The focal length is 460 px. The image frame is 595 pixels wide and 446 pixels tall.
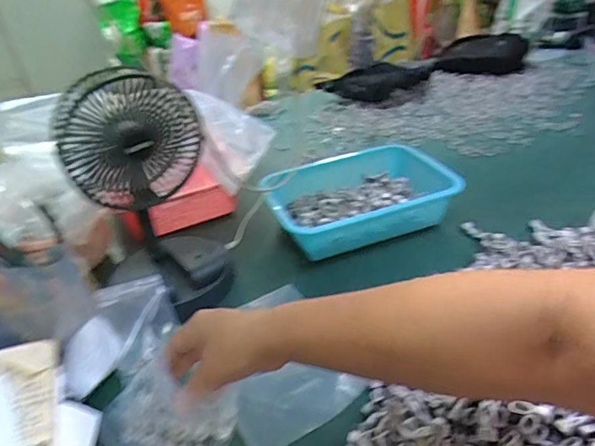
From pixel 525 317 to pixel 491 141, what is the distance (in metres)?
0.68

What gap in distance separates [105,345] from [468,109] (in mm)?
827

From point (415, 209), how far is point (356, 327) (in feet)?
1.17

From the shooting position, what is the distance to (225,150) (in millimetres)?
752

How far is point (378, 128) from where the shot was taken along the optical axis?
1.00 metres

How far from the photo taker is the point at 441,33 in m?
2.42

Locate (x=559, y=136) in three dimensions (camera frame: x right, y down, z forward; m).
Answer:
(0.478, -0.158, 0.846)

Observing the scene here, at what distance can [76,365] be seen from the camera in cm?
47.6

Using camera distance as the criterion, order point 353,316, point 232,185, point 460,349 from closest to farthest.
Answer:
point 460,349 → point 353,316 → point 232,185

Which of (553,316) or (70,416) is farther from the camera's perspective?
(70,416)

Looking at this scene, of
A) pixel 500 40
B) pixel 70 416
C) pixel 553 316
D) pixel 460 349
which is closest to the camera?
pixel 553 316

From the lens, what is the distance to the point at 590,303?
0.25 meters

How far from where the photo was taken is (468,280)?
0.30 m

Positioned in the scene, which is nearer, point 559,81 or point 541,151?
point 541,151

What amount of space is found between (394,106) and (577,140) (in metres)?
0.39

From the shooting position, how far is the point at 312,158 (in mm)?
958

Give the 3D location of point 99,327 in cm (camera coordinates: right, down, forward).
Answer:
(-21.8, 11.5, 51.0)

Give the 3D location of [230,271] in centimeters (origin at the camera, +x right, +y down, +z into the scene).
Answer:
(-9.4, 6.8, 64.9)

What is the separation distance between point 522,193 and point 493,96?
0.36 meters

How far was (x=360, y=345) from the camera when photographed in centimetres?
31.7

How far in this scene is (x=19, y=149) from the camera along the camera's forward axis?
0.62 m

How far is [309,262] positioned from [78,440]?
1.181 feet

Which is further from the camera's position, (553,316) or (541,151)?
(541,151)
